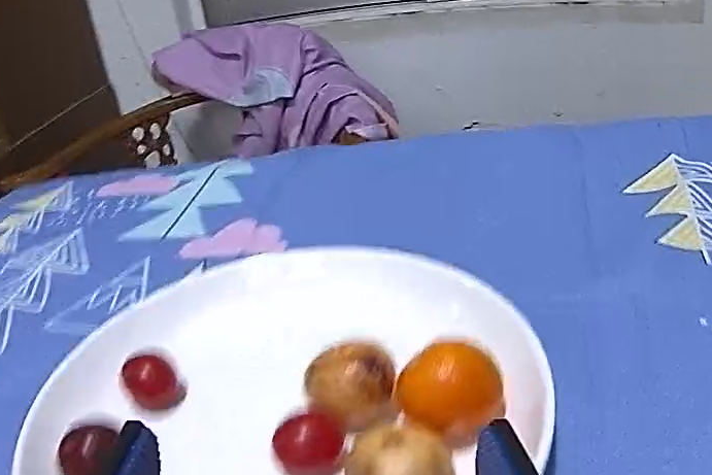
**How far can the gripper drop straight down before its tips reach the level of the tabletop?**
The drop is 0.132 m.

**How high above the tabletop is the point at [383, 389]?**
Its height is 0.034 m.

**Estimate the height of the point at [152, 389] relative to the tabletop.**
It's 0.025 m up.

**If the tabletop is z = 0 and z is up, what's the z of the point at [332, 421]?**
Its height is 0.031 m.

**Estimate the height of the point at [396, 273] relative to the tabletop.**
Its height is 0.027 m.

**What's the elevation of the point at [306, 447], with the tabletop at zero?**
It's 0.029 m up.

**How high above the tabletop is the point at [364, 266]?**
Its height is 0.028 m.

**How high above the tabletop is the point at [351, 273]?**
Its height is 0.025 m.

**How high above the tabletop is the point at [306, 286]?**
It's 0.020 m up.

